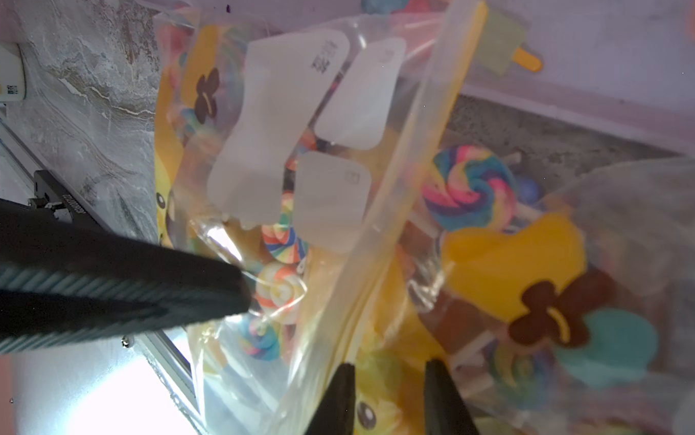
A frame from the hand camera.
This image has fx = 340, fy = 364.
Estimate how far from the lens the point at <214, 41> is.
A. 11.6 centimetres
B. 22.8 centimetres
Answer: A
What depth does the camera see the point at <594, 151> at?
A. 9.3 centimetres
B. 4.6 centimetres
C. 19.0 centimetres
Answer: A
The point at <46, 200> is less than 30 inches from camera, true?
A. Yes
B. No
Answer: A
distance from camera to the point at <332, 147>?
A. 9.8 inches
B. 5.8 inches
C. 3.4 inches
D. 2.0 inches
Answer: C
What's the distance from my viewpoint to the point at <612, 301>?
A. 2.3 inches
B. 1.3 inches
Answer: A
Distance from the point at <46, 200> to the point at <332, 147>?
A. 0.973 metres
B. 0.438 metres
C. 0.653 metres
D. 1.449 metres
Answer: B
